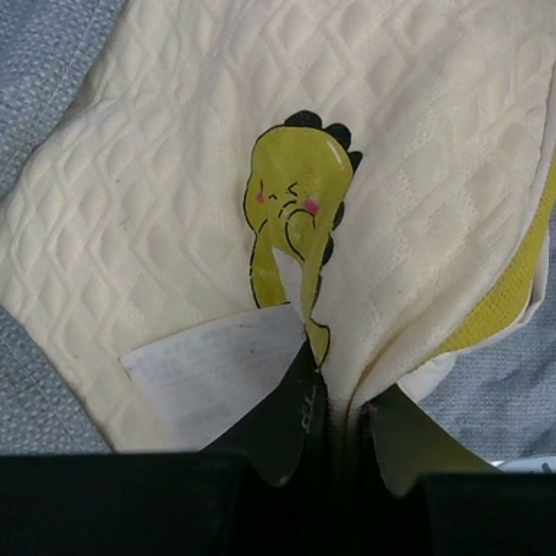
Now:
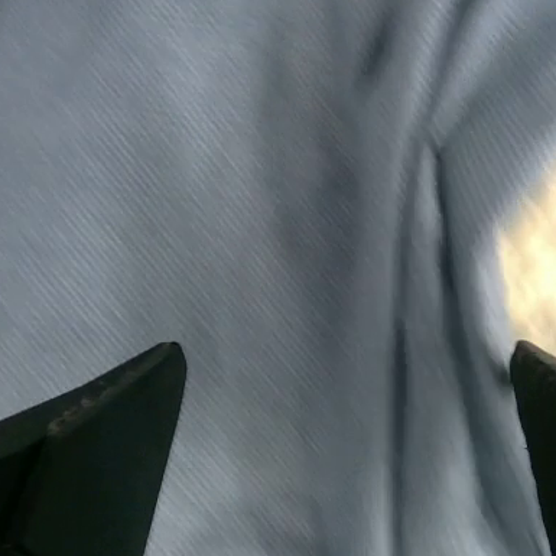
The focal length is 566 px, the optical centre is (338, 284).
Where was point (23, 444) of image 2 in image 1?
on the gripper
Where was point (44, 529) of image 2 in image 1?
on the gripper
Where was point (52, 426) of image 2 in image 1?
on the gripper
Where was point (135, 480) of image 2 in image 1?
on the gripper
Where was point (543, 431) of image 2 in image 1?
on the gripper
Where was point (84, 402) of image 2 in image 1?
on the gripper
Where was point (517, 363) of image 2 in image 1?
on the gripper
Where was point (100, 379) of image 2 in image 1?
on the gripper
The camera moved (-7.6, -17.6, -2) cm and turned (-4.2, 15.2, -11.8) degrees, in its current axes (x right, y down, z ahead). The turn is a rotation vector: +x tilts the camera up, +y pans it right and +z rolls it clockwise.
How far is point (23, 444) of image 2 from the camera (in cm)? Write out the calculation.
In image 1: it moves with the camera, so can't triangulate
Depth by eye ~ 8.2 cm
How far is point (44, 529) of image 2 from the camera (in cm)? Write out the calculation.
In image 1: it moves with the camera, so can't triangulate
Depth by eye ~ 8.3 cm
